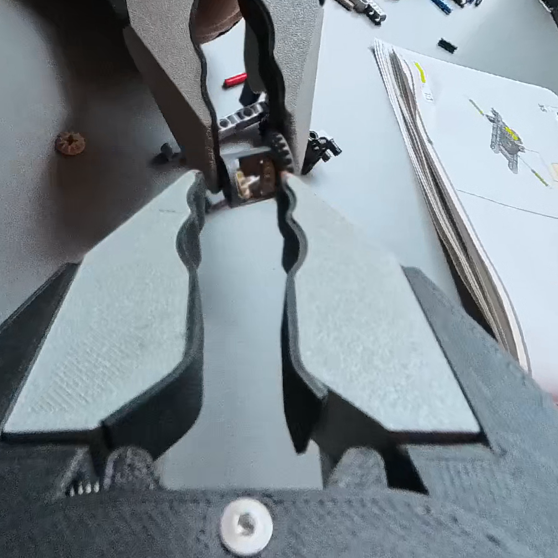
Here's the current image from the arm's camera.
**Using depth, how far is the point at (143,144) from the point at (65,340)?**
0.156 meters.

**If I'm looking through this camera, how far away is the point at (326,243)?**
0.103 meters.

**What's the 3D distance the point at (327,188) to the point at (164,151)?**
0.092 meters.

